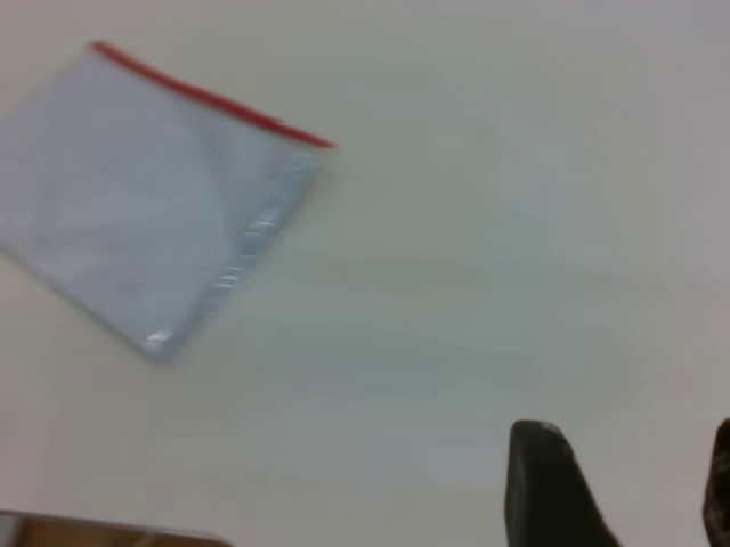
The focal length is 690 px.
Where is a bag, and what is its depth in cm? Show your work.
Location: (149, 205)
Endpoints: (58, 292), (203, 90)
Size in pixels = √((203 - 58)² + (292 - 90)²) = 249 px
Actual size ≈ 23.3 cm
Depth = focal length · actual size / size in pixels = 690 · 23.3 / 249 = 64.6 cm
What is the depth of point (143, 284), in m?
0.58
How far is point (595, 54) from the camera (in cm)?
63.7
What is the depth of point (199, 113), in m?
0.66
